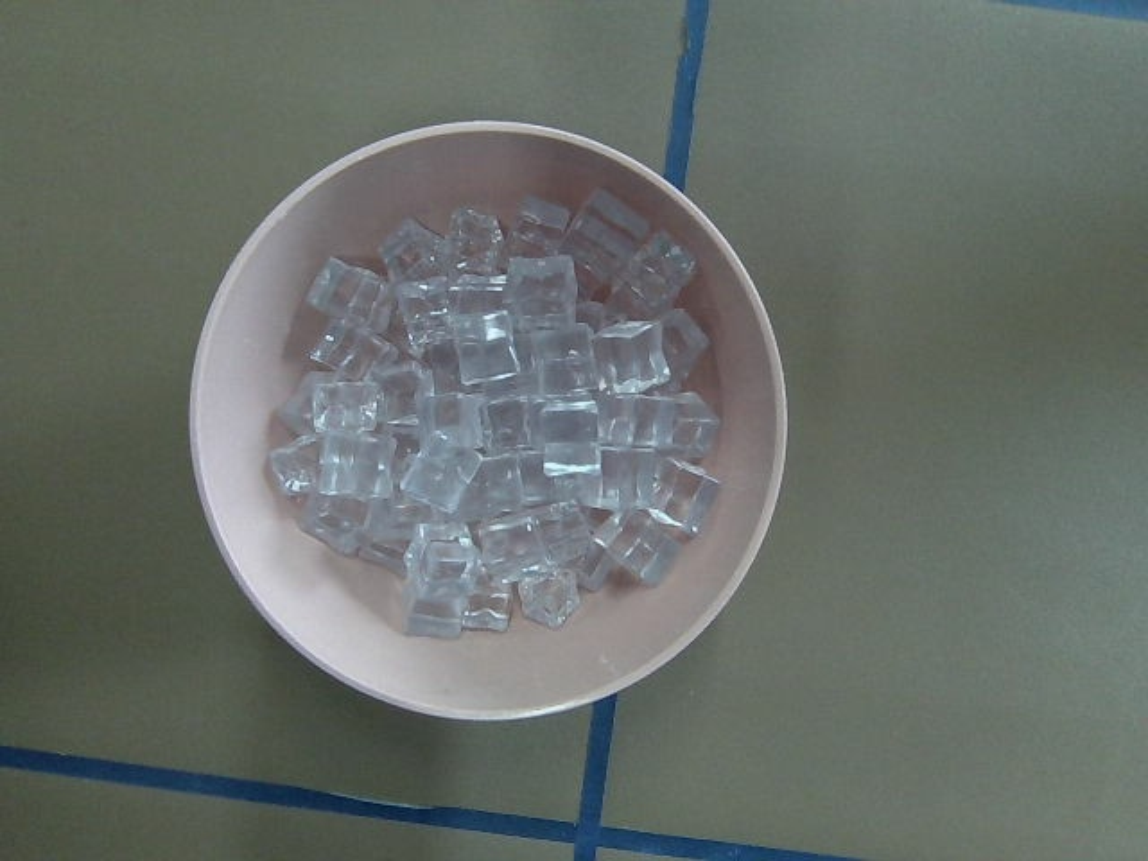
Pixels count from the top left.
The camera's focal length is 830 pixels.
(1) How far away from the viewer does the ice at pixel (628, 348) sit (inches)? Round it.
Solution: About 12 inches
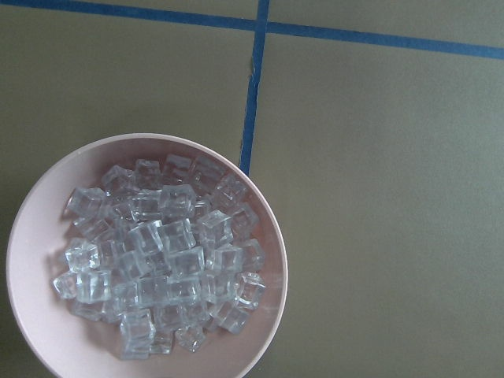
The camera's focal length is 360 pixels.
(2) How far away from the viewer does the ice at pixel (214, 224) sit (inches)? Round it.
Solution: About 12 inches
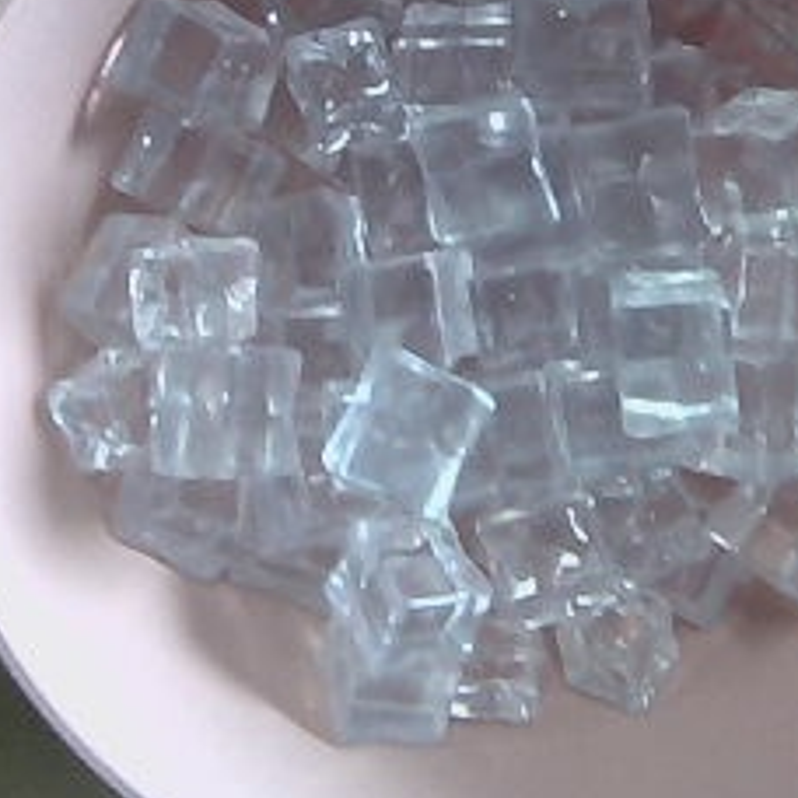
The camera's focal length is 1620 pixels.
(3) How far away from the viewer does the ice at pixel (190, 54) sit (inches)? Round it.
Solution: About 12 inches
